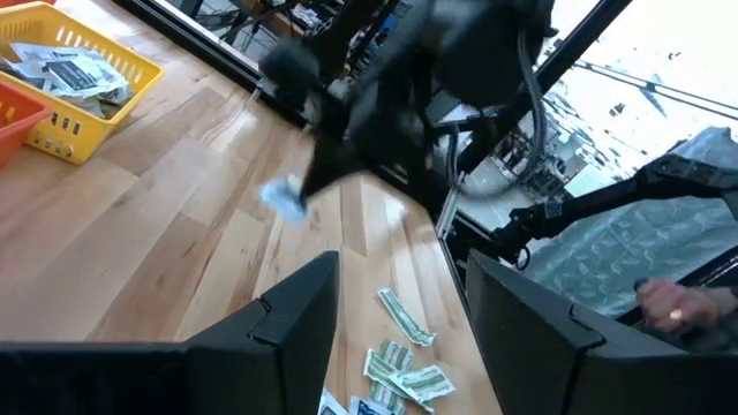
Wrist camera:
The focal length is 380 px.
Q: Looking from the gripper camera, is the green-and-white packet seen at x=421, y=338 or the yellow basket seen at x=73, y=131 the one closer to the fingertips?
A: The yellow basket.
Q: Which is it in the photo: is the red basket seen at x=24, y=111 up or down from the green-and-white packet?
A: Up.
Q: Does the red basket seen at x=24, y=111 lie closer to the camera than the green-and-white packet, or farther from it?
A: Closer.
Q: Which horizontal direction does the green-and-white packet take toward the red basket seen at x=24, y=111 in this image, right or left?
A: Left.
